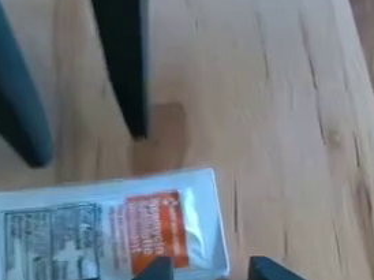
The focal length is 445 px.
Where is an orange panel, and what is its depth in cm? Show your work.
Position in the image: (154, 230)
Edge pixels: (125, 236), (184, 227)
Size in pixels = sqrt((184 - 125)^2 + (236 - 227)^2) = 60 px
Real size ≈ 1.6 cm
Depth = focal length * real size / size in pixels = 445 * 1.6 / 60 = 11.9 cm
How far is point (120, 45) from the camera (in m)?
0.100
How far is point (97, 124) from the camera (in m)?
0.135
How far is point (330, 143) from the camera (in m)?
0.131
